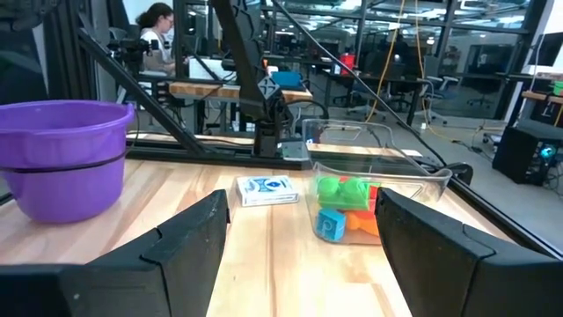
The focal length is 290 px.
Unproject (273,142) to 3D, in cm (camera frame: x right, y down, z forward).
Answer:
(-1.4, -2.6, 57.5)

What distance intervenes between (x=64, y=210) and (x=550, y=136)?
3.511 meters

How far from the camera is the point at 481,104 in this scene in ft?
15.343

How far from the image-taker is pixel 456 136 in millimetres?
4053

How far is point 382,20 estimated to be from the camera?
415.1 cm

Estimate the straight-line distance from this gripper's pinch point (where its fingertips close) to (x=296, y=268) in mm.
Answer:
243

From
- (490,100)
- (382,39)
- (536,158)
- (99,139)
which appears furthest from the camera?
(490,100)

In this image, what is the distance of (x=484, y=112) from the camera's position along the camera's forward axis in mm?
4717

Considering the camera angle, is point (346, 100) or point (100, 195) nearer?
point (100, 195)

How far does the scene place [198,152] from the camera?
1.891 ft

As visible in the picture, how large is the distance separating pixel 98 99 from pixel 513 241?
28.84 inches

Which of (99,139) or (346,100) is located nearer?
(99,139)

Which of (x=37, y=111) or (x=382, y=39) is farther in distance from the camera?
(x=382, y=39)

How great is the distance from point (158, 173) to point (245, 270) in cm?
29.1

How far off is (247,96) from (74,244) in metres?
0.341

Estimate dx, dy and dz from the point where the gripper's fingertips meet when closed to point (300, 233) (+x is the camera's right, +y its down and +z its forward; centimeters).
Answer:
(1.7, 8.7, 27.7)

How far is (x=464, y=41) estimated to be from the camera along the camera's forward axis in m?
4.372

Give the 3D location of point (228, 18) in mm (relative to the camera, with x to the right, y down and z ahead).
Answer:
(-79, -210, 435)

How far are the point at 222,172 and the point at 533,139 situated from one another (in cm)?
318.9

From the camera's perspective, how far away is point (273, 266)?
0.325 metres

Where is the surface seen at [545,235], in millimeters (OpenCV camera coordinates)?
(1798, 542, 1906)

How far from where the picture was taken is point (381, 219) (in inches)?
3.91

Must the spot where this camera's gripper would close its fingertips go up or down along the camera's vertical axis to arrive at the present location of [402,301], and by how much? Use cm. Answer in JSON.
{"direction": "down", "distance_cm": 13.2}

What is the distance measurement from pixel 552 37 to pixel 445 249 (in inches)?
171.98

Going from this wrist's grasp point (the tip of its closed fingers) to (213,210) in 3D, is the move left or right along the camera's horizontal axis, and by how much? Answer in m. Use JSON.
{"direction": "left", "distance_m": 0.031}

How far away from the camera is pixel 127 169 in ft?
1.730

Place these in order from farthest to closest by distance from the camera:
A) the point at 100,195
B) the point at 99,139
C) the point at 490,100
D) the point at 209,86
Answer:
the point at 490,100, the point at 209,86, the point at 100,195, the point at 99,139
